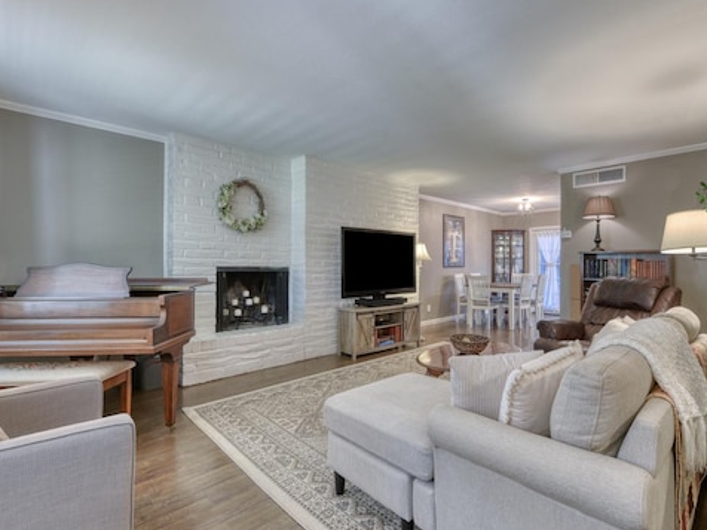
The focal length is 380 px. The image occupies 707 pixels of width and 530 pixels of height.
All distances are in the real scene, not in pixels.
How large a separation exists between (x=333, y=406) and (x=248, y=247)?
284cm

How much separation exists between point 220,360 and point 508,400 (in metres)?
3.27

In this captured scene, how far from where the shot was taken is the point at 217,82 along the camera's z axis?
2726 mm

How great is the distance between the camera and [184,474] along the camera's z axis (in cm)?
223

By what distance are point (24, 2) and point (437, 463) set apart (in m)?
2.79

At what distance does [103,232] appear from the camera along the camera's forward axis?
3676 millimetres

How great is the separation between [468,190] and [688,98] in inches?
139

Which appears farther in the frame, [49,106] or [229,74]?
[49,106]

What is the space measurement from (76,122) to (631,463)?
4399mm

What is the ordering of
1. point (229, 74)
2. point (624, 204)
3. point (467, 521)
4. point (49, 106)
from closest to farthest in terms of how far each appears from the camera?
1. point (467, 521)
2. point (229, 74)
3. point (49, 106)
4. point (624, 204)

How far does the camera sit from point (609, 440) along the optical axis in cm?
104

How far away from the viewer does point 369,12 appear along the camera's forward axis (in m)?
1.83

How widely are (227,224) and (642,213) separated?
4.60 meters

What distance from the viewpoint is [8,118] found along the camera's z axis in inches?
130

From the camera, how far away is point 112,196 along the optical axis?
371cm

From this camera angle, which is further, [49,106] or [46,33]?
[49,106]

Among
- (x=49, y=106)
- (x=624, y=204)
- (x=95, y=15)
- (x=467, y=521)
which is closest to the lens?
(x=467, y=521)

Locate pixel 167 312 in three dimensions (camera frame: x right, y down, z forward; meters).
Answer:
(-1.20, 0.31, 2.70)

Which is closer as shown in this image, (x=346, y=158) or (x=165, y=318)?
(x=165, y=318)

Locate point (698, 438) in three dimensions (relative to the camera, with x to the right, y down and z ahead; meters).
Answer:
(1.17, 0.59, 1.15)

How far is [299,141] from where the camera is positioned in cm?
392

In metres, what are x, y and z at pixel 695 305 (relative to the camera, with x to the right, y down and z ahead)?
(3.64, 0.43, 3.57)

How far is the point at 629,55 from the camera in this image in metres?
2.00
